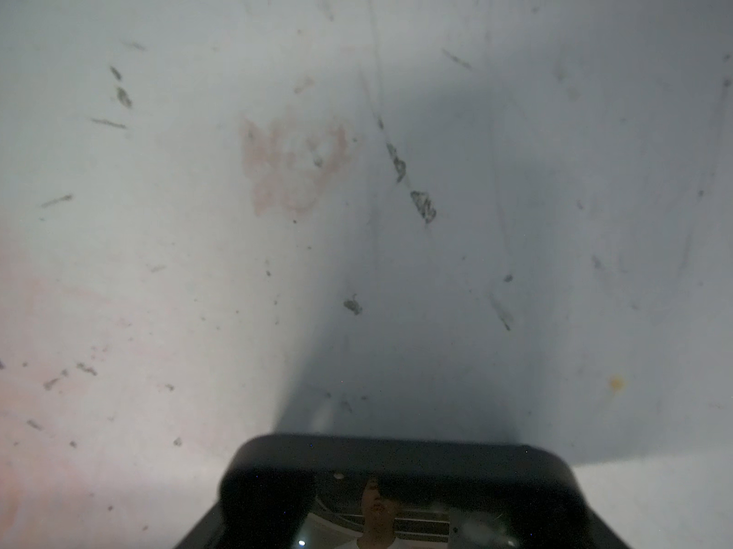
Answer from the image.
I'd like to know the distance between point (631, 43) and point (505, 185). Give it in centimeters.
4.2
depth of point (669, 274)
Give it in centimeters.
8.0
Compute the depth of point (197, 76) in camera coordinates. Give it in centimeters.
8.2
